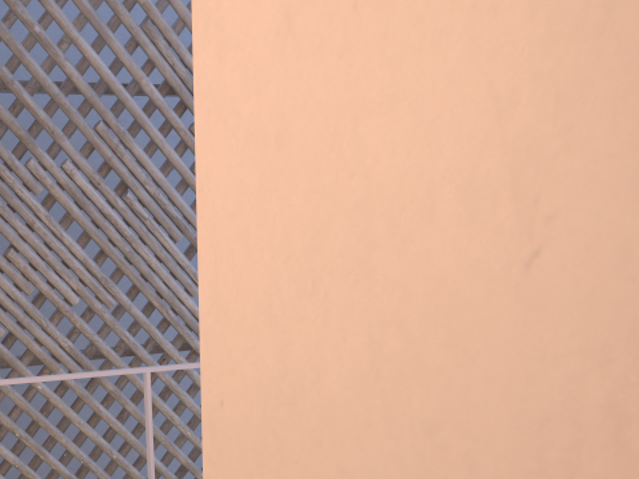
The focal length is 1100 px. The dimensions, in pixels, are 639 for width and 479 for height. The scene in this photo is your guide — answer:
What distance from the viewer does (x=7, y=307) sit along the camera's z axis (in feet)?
11.6

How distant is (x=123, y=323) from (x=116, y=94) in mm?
1560

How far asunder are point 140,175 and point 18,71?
1330 mm

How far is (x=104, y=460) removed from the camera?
5056 mm

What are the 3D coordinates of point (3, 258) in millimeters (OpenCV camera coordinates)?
(-958, 40, 3518)

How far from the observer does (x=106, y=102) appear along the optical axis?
16.6 feet

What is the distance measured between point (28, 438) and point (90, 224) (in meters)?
0.68

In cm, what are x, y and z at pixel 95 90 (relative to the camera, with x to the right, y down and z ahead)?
(-70, -43, 377)

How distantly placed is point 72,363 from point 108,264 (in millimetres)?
1450

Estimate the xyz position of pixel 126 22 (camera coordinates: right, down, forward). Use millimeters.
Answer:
(-591, -600, 3768)

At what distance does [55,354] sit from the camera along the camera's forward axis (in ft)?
11.9

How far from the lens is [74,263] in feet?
12.0

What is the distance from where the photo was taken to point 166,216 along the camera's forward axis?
3850mm

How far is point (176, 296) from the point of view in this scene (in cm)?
390

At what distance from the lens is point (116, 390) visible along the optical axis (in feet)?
12.3

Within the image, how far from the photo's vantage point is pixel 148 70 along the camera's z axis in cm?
387
